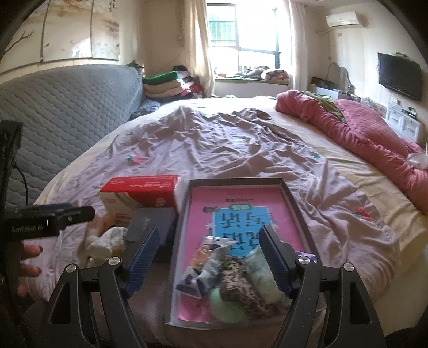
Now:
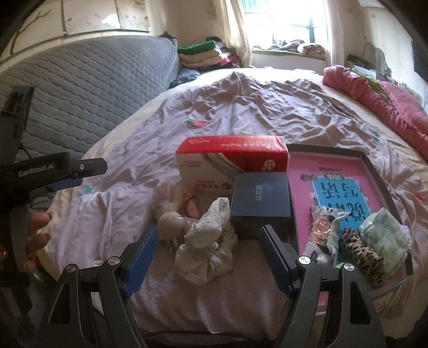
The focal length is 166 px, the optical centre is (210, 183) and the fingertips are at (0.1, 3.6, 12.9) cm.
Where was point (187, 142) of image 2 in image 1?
[109, 182]
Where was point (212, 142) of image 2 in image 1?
[125, 183]
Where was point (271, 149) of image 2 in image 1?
[162, 188]
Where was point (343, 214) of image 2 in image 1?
[229, 243]
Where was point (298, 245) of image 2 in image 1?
[175, 267]
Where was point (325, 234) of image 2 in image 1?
[203, 261]
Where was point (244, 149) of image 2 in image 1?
[142, 189]
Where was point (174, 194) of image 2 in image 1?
[97, 223]
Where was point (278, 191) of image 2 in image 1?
[161, 223]
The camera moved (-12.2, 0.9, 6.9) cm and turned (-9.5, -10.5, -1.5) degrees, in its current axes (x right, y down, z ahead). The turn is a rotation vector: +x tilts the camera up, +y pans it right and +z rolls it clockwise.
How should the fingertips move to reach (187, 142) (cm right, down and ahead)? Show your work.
Match in image 1: (109, 182)
Lens distortion: too large to triangulate
Estimated depth ~ 28.6 cm
Right of the camera ~ -4.2 cm
Down from the camera ~ -7.3 cm
From the fingertips = (right, down, depth) - fingertips = (-4.2, -7.3, 28.6) - (0.1, 3.6, 12.9) = (-4.3, -10.9, 15.7) cm
Is that point where the fingertips would close? no
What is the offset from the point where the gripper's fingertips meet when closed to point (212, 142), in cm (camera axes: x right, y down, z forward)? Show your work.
Match in image 1: (125, 183)
Lens distortion: too large to triangulate
Estimated depth ~ 26.9 cm
Right of the camera = (x - centre x) * depth / focal length = (212 - 210) * 26.9 / 166 = 0.3 cm
Down from the camera = (y - centre y) * depth / focal length = (142 - 183) * 26.9 / 166 = -6.6 cm
From the fingertips = (right, down, depth) - fingertips = (0.3, -6.6, 26.9) - (0.1, 3.6, 12.9) = (0.2, -10.2, 14.0) cm
Is that point where the fingertips would close? no
